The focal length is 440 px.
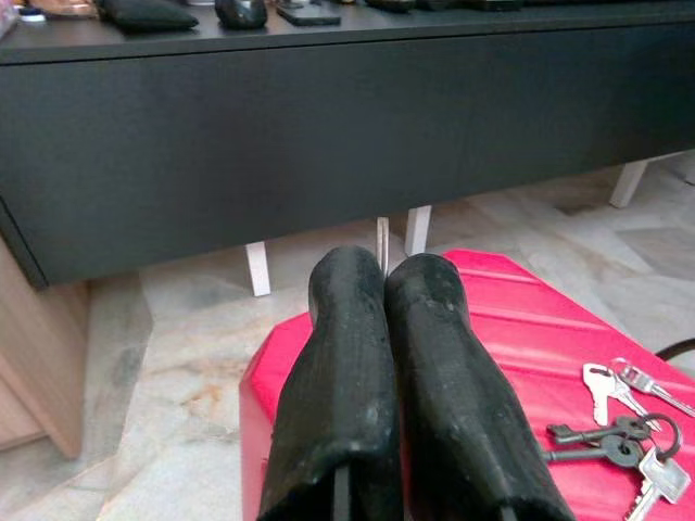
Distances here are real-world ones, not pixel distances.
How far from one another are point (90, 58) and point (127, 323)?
0.55m

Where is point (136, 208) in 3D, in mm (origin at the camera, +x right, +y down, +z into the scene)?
(-333, -77, 666)

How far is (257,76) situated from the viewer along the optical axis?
62.6cm

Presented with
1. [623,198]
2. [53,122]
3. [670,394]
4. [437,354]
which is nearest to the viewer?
[437,354]

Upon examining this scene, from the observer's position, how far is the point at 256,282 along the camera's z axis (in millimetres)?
952

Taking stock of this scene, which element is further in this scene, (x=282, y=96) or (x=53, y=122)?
(x=282, y=96)

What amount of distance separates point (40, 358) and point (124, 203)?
10.21 inches

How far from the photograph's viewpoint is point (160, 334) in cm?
88.1

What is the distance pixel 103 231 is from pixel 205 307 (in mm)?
322

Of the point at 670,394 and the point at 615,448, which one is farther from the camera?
the point at 670,394

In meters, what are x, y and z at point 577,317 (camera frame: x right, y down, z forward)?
(0.178, 0.047, 0.345)

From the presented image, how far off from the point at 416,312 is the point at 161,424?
0.79 metres

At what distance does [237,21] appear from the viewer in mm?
615

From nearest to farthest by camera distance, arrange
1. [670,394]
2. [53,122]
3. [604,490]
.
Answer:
[604,490] → [670,394] → [53,122]

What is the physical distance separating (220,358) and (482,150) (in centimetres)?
66.2

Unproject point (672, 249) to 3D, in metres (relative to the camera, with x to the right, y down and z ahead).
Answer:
(0.868, -0.027, 1.176)

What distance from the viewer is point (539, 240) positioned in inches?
46.76

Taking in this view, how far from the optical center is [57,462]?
0.67 m

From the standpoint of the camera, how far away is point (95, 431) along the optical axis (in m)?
0.72

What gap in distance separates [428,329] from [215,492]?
2.324 feet

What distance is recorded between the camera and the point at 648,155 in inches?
43.56

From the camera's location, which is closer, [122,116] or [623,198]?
[122,116]

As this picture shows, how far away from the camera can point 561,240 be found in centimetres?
119.2
